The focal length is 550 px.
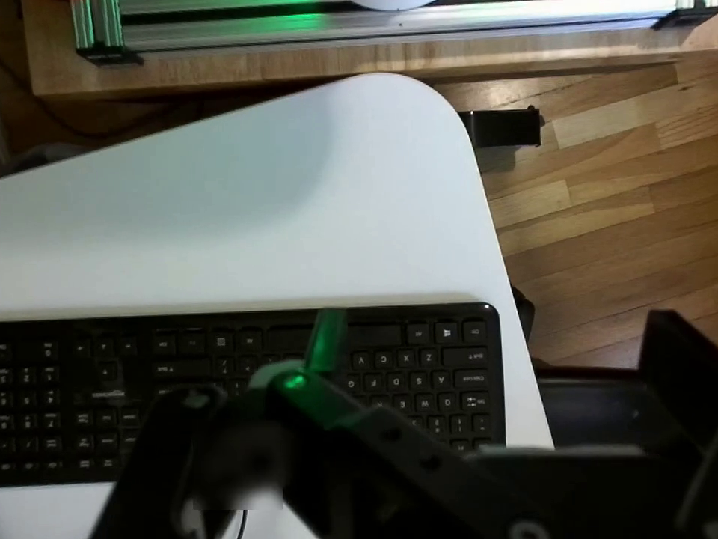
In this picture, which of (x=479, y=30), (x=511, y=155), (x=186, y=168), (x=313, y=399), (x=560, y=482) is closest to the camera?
(x=560, y=482)

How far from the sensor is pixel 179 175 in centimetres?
47.2

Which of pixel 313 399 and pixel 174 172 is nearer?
pixel 313 399

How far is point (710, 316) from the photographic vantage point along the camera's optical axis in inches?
45.96

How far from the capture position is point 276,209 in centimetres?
47.2

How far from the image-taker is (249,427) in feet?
0.366

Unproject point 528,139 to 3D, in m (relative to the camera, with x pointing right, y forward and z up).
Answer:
(0.330, 1.054, 0.253)

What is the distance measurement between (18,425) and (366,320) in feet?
0.990

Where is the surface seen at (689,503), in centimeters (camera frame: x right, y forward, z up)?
(4.5, 7.2, -3.2)

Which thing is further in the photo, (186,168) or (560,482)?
(186,168)

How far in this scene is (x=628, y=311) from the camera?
1177 millimetres

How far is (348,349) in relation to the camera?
1.513ft

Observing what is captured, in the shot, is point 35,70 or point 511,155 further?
point 511,155

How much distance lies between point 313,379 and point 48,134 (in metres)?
1.276

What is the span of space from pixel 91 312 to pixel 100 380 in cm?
5.9

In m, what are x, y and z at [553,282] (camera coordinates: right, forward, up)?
(0.425, 1.179, -0.029)

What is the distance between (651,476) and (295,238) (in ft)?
1.322

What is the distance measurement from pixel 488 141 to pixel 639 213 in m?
0.398

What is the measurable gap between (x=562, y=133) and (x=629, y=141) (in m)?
0.143

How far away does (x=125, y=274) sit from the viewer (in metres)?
0.479

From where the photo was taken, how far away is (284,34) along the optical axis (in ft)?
1.415

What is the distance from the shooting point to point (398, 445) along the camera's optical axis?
3.47 inches

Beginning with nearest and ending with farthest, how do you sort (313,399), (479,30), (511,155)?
(313,399) < (479,30) < (511,155)
